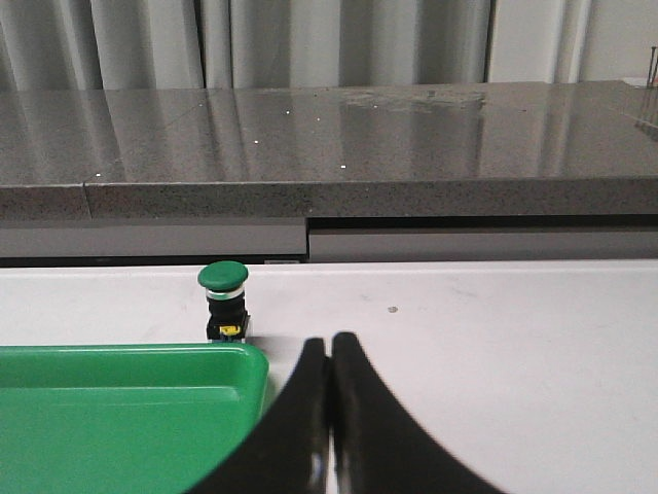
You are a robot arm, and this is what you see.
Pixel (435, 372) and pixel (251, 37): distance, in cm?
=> 89.6 centimeters.
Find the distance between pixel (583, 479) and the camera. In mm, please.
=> 310 millimeters.
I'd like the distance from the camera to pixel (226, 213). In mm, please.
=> 531 millimeters.
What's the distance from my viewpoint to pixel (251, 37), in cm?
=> 108.2 centimeters.
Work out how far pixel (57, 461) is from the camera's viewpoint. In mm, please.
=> 327 millimeters.
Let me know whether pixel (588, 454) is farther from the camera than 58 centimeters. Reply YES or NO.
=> NO.
